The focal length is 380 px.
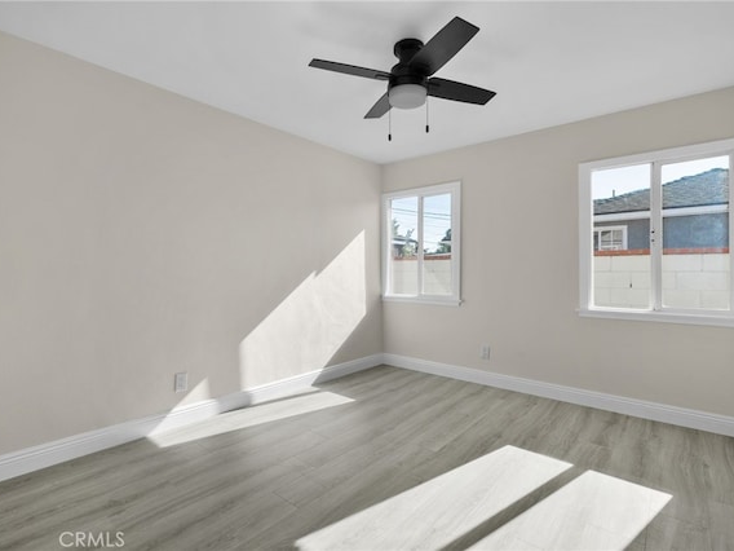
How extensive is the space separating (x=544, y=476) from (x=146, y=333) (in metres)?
2.80

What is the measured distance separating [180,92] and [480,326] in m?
3.51

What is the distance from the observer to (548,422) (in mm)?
3126

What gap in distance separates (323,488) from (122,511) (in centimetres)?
103

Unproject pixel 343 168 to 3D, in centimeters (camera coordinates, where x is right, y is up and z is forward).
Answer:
(-28, 123, 442)

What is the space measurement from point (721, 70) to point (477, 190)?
1.96 m

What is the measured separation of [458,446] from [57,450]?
2.58 metres

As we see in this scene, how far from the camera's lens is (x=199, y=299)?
10.0ft

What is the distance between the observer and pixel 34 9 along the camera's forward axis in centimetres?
197

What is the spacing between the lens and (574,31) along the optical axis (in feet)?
7.38

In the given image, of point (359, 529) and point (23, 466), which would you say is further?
point (23, 466)

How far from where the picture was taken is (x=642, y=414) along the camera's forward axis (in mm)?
3233

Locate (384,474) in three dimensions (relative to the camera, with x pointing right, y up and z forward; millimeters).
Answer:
(101, -1190, 2304)

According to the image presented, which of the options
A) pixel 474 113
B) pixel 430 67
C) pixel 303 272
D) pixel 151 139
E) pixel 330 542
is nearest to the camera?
pixel 330 542

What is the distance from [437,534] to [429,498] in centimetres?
28

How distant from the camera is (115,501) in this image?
198cm

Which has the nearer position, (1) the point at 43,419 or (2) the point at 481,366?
(1) the point at 43,419

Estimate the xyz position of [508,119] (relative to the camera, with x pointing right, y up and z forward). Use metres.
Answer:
(1.26, 1.39, 3.48)

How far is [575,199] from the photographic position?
3558 millimetres

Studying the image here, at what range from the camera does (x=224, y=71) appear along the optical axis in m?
2.60

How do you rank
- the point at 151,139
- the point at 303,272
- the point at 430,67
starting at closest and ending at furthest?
1. the point at 430,67
2. the point at 151,139
3. the point at 303,272

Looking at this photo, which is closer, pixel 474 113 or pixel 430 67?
pixel 430 67

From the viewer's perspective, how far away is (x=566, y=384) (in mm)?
3610
